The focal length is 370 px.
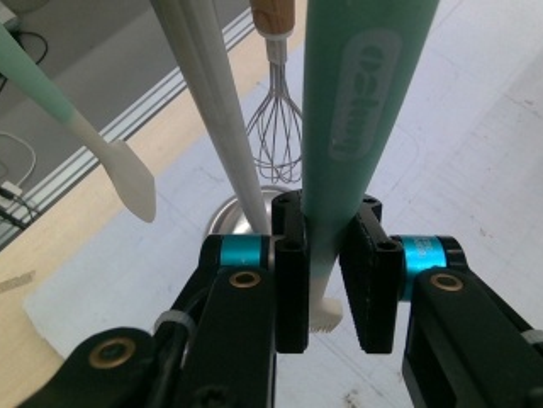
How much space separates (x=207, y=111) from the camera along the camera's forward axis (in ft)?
0.514

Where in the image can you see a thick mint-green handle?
(369,111)

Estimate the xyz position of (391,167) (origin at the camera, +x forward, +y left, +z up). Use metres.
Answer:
(0.450, -0.148, 0.045)

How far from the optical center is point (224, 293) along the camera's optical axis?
2.65 inches

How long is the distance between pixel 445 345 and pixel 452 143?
45.8 centimetres

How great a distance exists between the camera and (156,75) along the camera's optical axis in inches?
51.32

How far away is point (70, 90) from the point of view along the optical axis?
1.302 metres

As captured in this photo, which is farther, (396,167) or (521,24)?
(521,24)

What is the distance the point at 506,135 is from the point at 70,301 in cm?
56.3

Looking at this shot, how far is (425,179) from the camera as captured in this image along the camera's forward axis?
17.40 inches

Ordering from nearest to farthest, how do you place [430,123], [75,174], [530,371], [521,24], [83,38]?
1. [530,371]
2. [430,123]
3. [521,24]
4. [75,174]
5. [83,38]

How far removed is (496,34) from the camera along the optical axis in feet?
1.671

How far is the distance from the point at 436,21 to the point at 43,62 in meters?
1.370

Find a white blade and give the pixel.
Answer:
(126, 174)

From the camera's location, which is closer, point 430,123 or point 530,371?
point 530,371

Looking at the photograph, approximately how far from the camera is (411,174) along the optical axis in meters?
0.445

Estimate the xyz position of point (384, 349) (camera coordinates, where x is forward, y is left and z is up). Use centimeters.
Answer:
(9.0, -2.8, -3.6)

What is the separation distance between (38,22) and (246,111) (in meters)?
1.373

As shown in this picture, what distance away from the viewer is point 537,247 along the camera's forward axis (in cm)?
40.6
